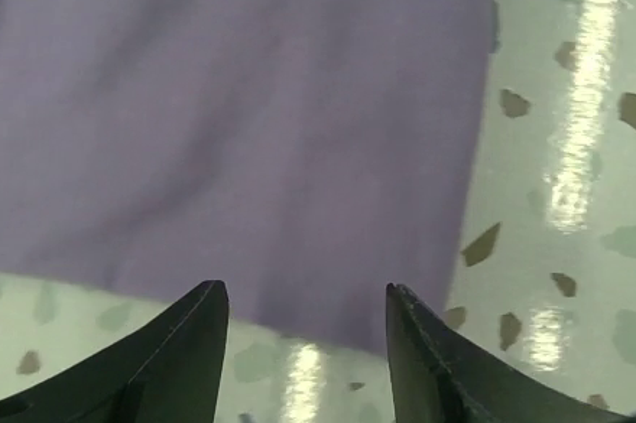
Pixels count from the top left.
(1) Give the lateral move that would center the gripper on the purple cloth seen at (161, 71). Use inches.
Solution: 2.2 left
(2) how far ahead of the gripper tips is the purple cloth seen at (161, 71) along its axis
Use inches. Just the number.
Solution: 3.8
